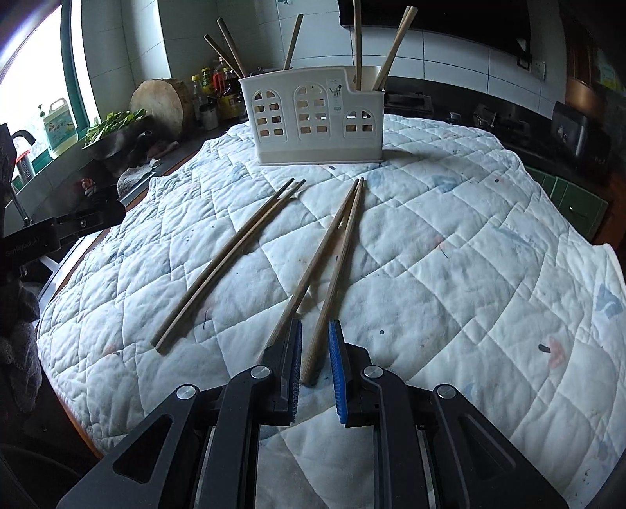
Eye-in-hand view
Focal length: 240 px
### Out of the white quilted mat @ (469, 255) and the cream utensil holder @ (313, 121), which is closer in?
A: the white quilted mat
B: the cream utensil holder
A

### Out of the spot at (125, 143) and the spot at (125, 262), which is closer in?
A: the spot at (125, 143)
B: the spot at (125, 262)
B

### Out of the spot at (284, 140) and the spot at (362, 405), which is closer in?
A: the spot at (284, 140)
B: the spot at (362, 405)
B

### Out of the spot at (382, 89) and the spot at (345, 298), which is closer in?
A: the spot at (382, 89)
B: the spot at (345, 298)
B

